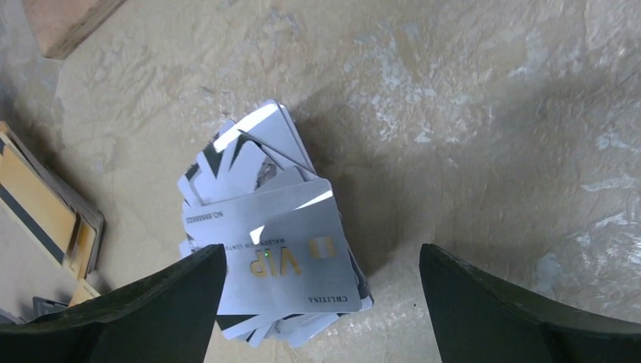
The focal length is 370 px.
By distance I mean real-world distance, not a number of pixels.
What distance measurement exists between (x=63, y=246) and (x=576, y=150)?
308 mm

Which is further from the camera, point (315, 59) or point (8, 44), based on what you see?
point (8, 44)

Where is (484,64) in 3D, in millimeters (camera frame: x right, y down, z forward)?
(61, -43, 136)

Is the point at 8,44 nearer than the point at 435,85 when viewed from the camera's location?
No

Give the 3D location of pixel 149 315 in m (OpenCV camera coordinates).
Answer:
(-0.039, 0.030, 0.082)

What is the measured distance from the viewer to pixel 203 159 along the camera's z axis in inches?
6.85

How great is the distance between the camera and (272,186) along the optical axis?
15.1 cm

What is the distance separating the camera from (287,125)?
0.484 ft

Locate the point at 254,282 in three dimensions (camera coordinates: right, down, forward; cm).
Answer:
(-3.0, 4.5, 16.4)

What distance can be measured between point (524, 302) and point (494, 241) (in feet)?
0.208

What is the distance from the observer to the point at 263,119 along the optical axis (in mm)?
153

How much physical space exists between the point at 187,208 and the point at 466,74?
0.149 meters

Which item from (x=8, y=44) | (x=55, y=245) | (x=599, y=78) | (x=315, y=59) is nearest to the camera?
(x=599, y=78)

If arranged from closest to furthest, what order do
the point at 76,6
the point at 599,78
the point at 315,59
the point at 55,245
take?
the point at 599,78 → the point at 315,59 → the point at 76,6 → the point at 55,245

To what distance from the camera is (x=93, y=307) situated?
0.078 meters

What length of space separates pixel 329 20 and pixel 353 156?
0.198 ft

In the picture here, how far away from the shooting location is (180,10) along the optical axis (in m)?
0.202

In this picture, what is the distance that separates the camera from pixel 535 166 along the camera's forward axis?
5.22 inches

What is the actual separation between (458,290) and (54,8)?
0.933ft

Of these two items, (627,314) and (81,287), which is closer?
(627,314)

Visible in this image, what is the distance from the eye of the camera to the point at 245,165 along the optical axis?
0.517ft

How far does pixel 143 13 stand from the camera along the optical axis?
0.216 metres

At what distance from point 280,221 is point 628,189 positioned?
0.125 metres
